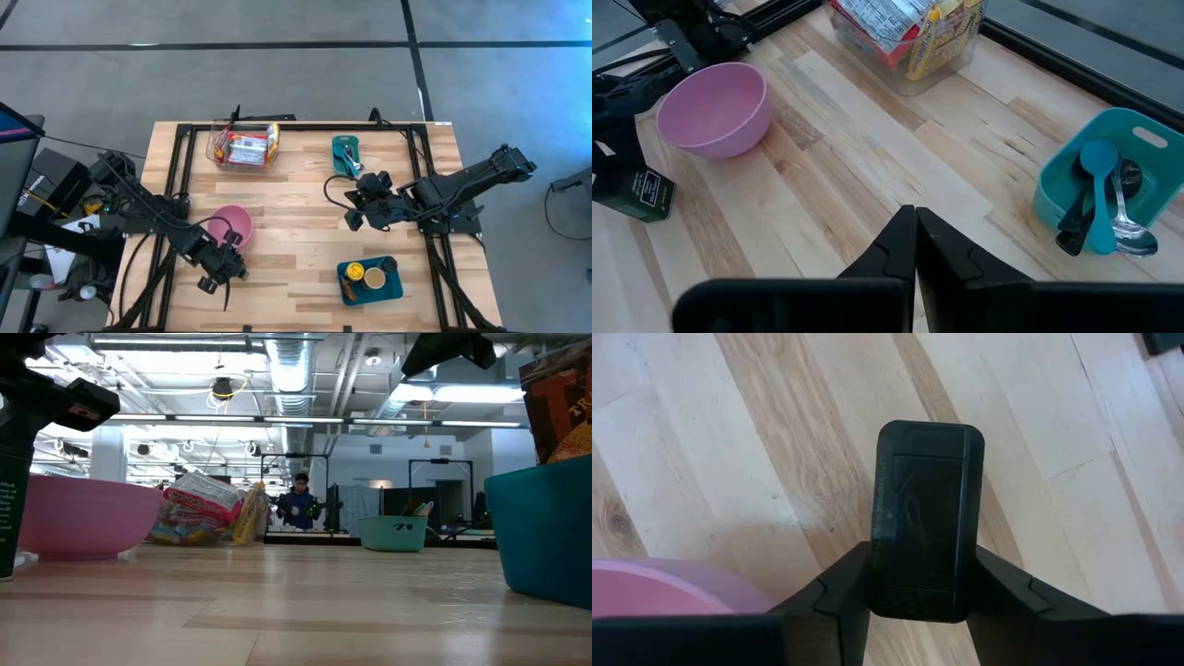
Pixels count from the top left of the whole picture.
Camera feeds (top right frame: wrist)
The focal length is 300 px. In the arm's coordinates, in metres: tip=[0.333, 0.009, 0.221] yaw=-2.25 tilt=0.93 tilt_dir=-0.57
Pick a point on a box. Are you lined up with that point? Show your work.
Box: at (634, 192)
Spot straight below the gripper: (930, 309)
Offset right in the picture ≈ -0.341 m
Offset up in the picture ≈ 0.122 m
Picture right, in the arm's axes = (cos(yaw), sin(yaw)) = (cos(-2.25), sin(-2.25)) = (-0.628, -0.778)
Picture up, in the arm's axes = (-sin(yaw), cos(yaw)) = (0.778, -0.628)
Move = offset right × picture right + offset up × picture up = -0.341 × (-0.628, -0.778) + 0.122 × (0.778, -0.628) = (0.309, 0.189) m
Goal = tip + move = (0.333, 0.009) + (0.309, 0.189) = (0.642, 0.198) m
Length of the move = √(0.309² + 0.189²) = 0.362 m
Lined up (within 0.02 m)? 0.362 ≥ 0.02, so no
